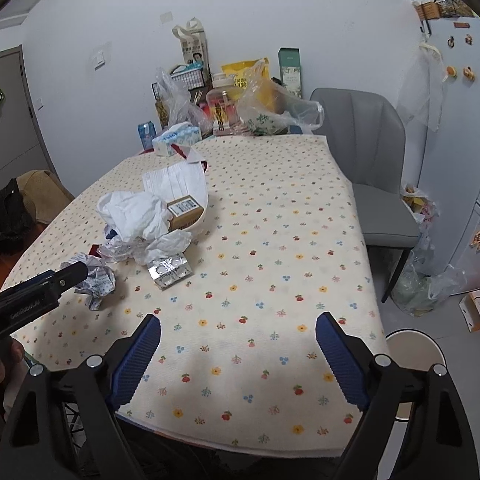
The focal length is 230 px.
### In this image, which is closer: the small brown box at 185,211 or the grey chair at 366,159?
Closer: the small brown box

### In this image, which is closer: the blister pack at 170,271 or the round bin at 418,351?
Closer: the blister pack

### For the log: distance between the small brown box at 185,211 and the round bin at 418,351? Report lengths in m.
It's about 0.672m.

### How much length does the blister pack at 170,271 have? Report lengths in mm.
It's 42mm long.

